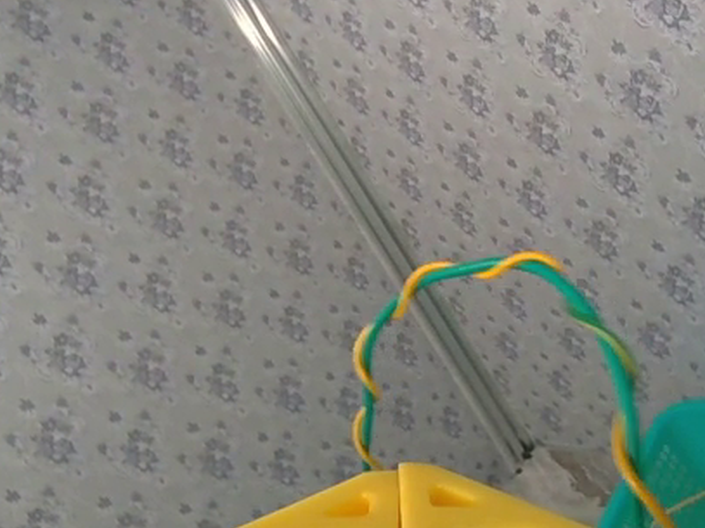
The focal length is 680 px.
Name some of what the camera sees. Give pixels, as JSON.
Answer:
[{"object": "twisted green-and-yellow cable", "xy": [494, 270]}]

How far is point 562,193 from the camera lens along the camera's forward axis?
27.40 inches

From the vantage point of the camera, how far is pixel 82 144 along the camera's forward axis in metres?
0.761

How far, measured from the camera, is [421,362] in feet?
3.140

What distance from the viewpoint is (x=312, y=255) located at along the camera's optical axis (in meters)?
0.891

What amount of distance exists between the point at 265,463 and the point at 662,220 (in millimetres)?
522

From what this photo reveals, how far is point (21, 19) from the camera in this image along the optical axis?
2.447ft

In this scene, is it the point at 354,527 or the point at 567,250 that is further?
the point at 567,250

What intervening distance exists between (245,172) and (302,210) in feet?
0.294

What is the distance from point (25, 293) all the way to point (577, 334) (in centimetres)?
61.5

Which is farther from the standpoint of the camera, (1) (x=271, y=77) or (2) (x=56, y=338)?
(1) (x=271, y=77)

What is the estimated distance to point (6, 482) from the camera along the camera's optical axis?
0.682 m

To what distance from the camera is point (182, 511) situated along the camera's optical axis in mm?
764

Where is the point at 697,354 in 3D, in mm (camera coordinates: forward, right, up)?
(688, 361, -94)

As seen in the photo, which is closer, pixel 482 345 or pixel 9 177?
pixel 9 177

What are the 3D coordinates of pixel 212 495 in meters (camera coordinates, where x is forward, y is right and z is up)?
(0.782, -0.158, -0.263)

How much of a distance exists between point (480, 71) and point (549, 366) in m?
0.402

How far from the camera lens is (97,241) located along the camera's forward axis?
2.480ft
